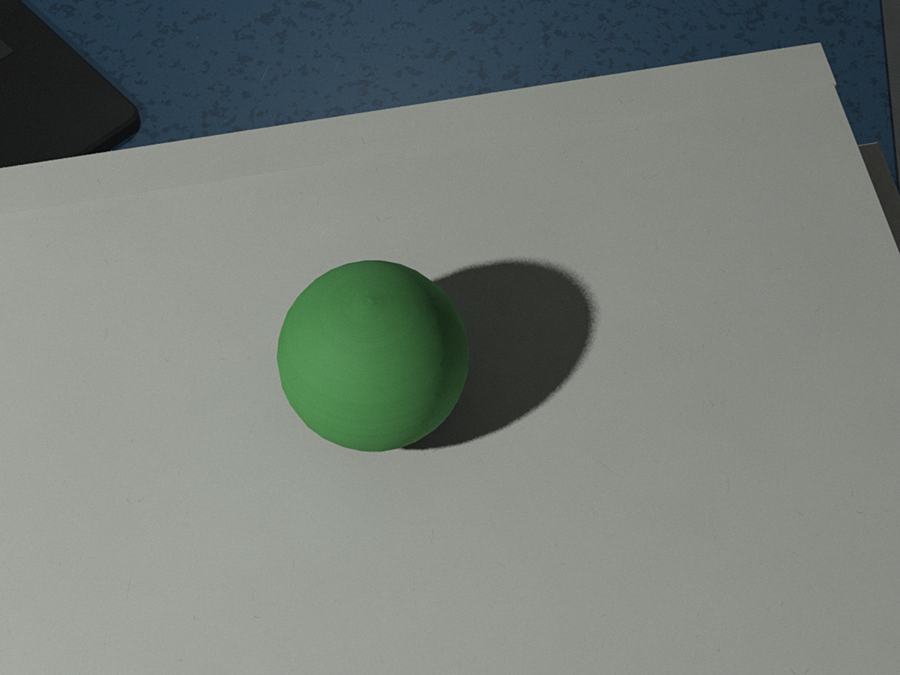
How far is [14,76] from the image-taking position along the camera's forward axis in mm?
1032

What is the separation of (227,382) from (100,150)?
637mm

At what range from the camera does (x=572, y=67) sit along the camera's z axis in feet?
3.41

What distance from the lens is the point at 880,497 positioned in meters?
0.38

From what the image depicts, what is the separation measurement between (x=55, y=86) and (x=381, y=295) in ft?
2.33

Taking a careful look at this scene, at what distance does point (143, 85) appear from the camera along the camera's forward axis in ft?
3.42

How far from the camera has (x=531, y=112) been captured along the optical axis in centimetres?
43.8

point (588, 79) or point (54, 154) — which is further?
point (54, 154)

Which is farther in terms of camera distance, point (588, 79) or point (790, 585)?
point (588, 79)

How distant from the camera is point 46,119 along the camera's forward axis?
101.3 cm

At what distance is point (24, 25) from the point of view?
1053mm

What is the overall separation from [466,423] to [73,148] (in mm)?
657

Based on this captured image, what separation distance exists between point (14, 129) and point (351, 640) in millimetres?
705

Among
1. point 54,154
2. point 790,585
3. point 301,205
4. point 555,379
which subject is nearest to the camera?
point 790,585

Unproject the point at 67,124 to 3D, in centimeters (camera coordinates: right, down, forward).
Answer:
(-21.3, -11.9, 101.1)

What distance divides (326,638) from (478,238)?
0.341ft

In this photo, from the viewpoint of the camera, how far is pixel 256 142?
0.43 meters

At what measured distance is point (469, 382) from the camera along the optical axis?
39.7 centimetres

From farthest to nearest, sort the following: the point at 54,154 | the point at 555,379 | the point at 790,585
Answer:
the point at 54,154
the point at 555,379
the point at 790,585

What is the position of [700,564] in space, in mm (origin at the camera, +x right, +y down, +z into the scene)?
(51, 46, 372)

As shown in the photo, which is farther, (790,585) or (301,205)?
(301,205)

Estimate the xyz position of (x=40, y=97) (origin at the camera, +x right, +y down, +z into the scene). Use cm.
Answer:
(-23.1, -13.5, 102.2)

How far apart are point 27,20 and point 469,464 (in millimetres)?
744
